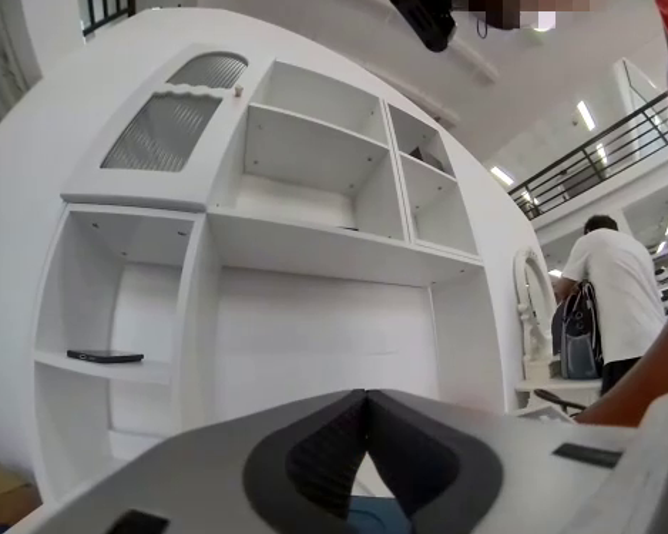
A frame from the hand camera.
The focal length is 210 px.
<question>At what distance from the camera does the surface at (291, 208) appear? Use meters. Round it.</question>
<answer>0.65 meters</answer>
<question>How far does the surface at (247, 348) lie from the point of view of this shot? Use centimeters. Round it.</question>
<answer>47 centimeters</answer>
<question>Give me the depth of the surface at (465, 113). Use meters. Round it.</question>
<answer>4.04 meters</answer>
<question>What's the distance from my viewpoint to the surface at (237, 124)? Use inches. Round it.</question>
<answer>15 inches</answer>
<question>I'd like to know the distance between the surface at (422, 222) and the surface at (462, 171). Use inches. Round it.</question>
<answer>33 inches</answer>
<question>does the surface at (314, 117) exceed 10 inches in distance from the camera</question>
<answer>yes</answer>
